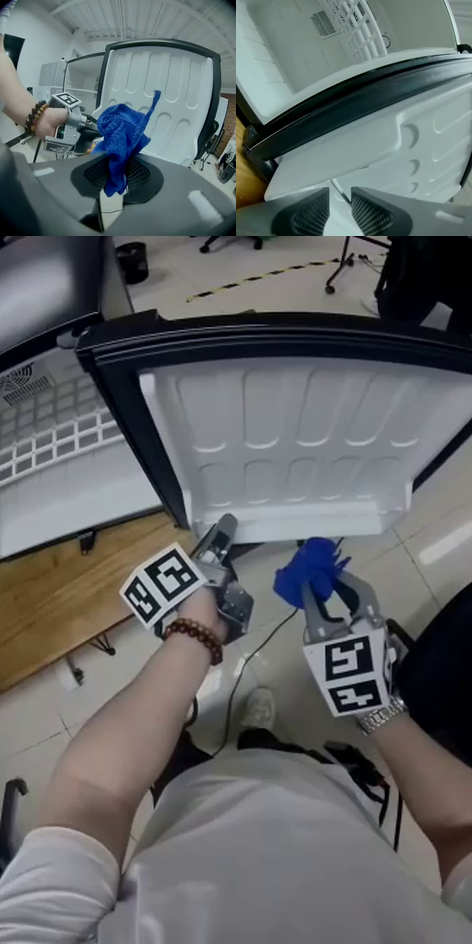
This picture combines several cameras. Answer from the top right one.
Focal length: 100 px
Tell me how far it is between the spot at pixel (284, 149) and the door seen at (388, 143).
4.1 inches

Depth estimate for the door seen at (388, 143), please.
2.4 inches

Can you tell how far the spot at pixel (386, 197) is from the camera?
2.6 inches

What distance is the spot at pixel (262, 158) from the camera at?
3.4 inches

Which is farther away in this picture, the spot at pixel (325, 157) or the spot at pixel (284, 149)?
the spot at pixel (284, 149)

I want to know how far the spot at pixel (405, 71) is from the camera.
4.0 inches

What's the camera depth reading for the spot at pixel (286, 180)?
2.3 inches

